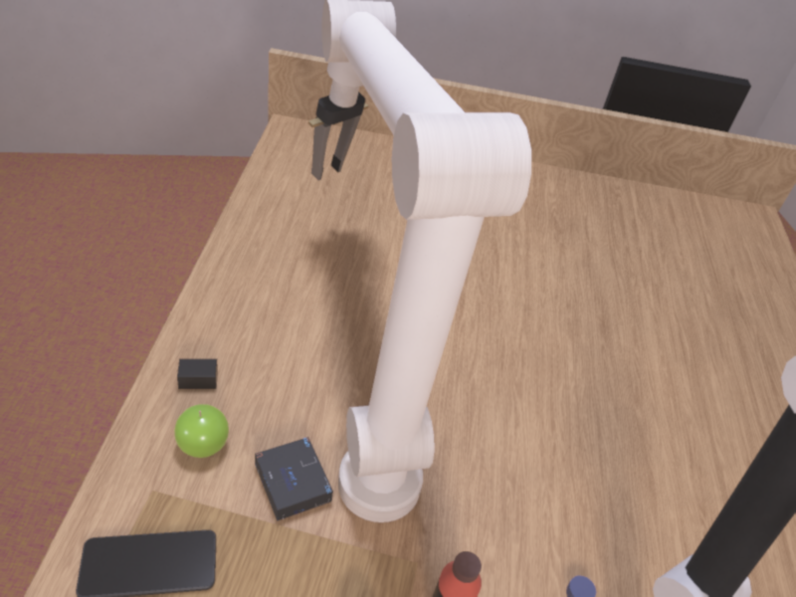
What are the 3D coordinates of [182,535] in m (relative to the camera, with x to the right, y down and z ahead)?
(-0.261, 0.288, 0.886)

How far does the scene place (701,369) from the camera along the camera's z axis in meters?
1.220

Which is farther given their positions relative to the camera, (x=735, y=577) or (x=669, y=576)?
(x=669, y=576)

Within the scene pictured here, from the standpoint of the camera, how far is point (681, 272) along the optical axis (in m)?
1.403

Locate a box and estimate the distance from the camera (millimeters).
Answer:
[293,478], 942 millimeters

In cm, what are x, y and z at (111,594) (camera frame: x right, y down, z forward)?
(-32.4, 33.5, 82.6)

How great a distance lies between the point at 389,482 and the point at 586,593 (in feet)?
0.904

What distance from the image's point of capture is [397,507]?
3.036ft

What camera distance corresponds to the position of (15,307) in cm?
232.6

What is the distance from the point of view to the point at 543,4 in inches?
111.27

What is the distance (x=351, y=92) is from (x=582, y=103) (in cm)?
231.4

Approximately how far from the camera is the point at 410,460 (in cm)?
87.6

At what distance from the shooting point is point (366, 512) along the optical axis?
0.928 metres

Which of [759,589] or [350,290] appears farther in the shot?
[350,290]

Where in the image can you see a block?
(197, 374)

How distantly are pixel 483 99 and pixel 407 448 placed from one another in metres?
0.906

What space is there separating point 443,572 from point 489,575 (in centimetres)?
12.6

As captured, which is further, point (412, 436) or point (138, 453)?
point (138, 453)

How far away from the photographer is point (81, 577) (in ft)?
2.740
